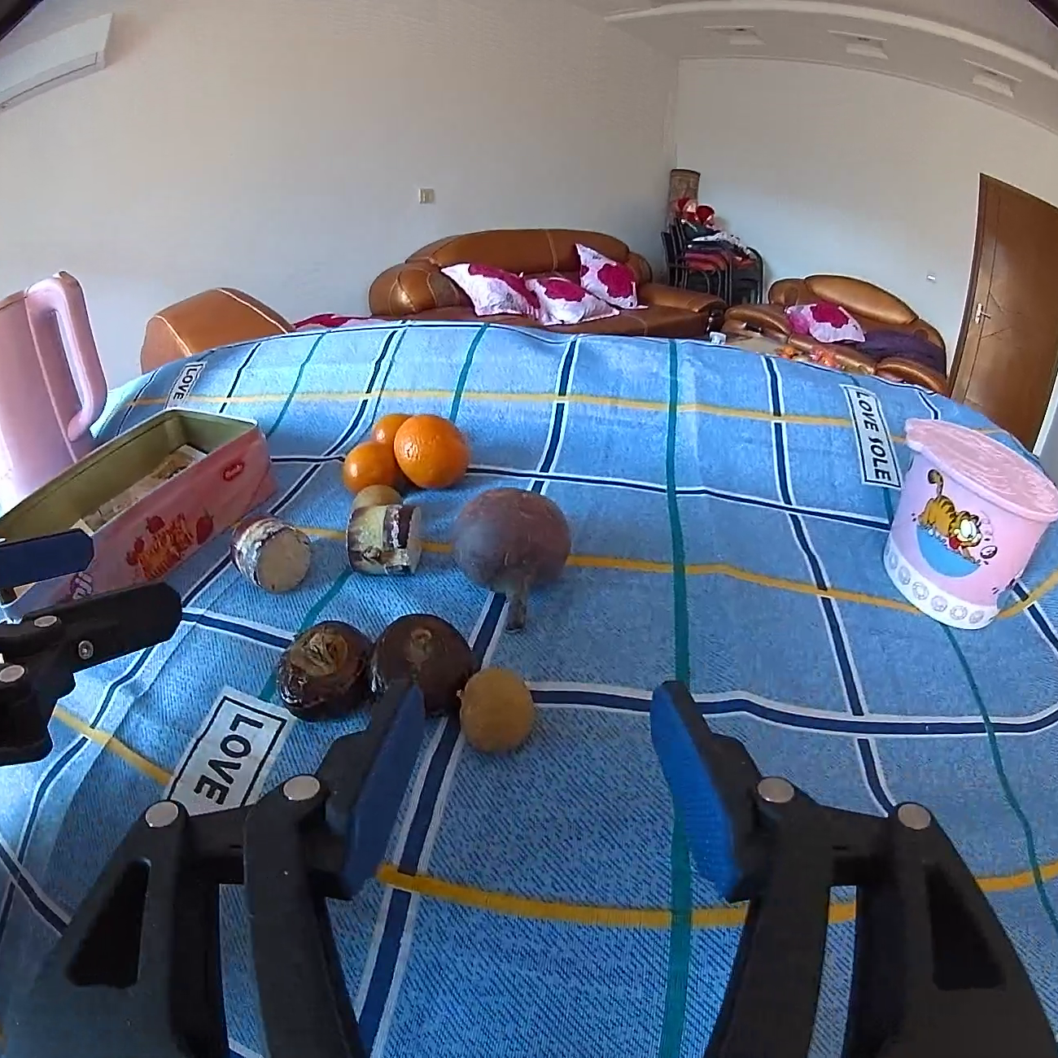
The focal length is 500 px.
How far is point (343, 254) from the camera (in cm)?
203.2
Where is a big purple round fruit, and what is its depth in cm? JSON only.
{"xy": [511, 535], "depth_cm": 19.5}
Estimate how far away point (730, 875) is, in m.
0.060
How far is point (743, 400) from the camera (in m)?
0.321
